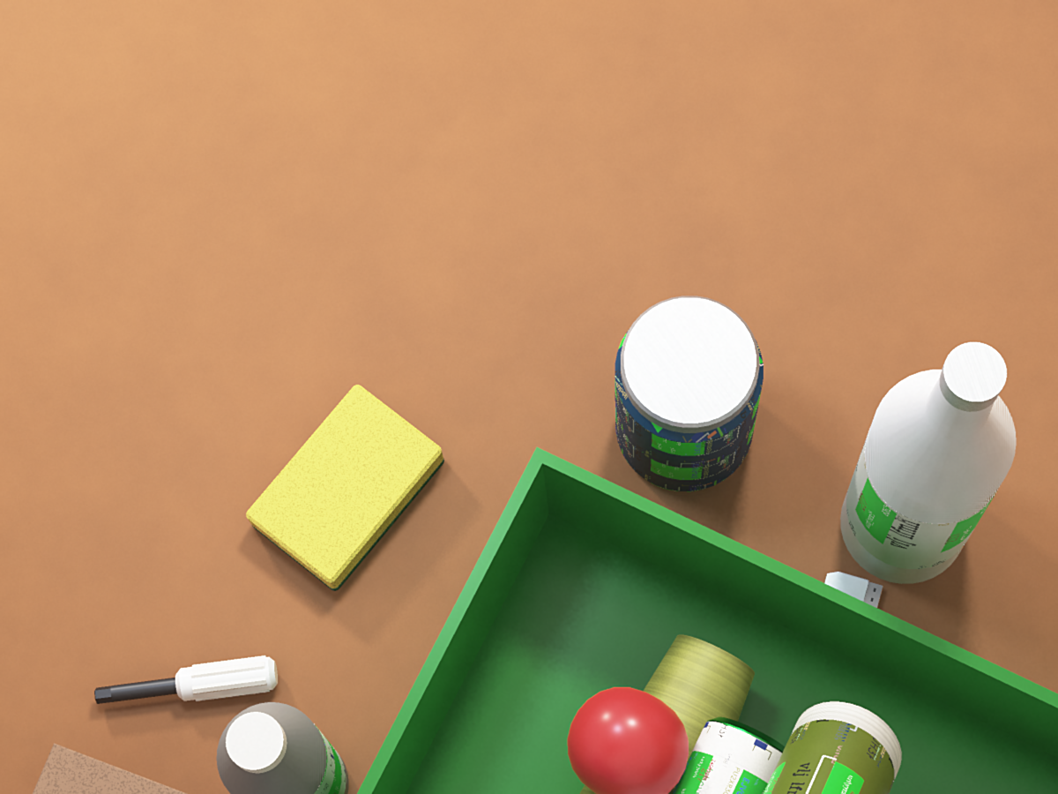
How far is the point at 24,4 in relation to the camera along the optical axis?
4.994ft

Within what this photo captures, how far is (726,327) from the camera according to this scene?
129.4cm

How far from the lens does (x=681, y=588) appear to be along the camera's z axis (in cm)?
138.7

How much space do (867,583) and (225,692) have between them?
0.388 metres

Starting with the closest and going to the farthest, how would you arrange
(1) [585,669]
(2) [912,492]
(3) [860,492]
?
(2) [912,492] → (3) [860,492] → (1) [585,669]

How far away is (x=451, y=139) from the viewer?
148.2 cm

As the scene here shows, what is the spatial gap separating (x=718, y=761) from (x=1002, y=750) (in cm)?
20.2

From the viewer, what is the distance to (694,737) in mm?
1296

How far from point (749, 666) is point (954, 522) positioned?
0.186 metres

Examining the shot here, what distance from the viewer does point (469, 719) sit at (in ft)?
4.490

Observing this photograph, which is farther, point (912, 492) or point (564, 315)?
point (564, 315)

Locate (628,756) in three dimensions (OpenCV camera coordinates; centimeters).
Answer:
(5.3, 19.2, 122.8)

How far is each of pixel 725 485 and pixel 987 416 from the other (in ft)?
0.927

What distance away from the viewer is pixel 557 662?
1.376m

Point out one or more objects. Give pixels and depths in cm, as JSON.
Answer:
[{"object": "screwdriver", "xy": [201, 682], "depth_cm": 136.4}, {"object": "plug", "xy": [855, 587], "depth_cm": 137.7}]

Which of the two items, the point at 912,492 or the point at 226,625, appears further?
the point at 226,625

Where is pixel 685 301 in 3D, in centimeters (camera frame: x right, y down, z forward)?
(8.8, -5.4, 130.0)

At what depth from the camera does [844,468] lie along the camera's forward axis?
1.407 metres
